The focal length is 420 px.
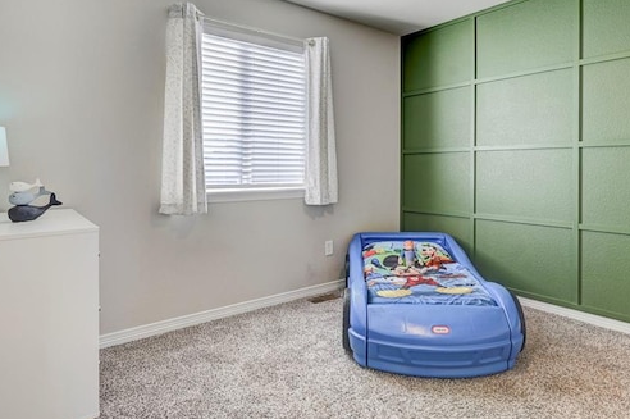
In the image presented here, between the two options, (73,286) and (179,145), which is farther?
(179,145)

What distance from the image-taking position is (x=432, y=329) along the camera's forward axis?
86.5 inches

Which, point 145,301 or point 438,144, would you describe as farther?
point 438,144

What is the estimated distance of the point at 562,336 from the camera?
9.02ft

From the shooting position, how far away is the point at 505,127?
135 inches

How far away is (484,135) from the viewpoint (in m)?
3.59

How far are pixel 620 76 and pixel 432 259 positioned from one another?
6.05 feet

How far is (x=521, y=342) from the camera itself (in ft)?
7.34

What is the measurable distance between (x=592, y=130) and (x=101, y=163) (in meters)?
3.30

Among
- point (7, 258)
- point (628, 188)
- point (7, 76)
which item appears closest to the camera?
point (7, 258)

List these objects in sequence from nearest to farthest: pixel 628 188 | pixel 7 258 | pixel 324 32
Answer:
pixel 7 258, pixel 628 188, pixel 324 32

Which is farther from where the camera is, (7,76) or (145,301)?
(145,301)

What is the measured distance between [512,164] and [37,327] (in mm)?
3300

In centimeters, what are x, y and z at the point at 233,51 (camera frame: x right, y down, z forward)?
(-60, -118, 310)

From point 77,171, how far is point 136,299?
887mm

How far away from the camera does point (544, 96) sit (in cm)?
315

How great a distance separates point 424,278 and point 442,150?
1.47m

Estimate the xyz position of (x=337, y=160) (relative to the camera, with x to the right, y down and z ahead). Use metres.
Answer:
(0.20, -0.44, 3.78)

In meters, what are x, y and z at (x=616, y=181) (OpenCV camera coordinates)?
(2.06, -0.19, 2.80)

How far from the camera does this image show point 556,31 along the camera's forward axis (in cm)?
305

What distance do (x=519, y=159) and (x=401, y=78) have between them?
4.94 feet

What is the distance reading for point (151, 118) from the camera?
2771 millimetres

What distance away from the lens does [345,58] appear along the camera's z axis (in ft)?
12.3
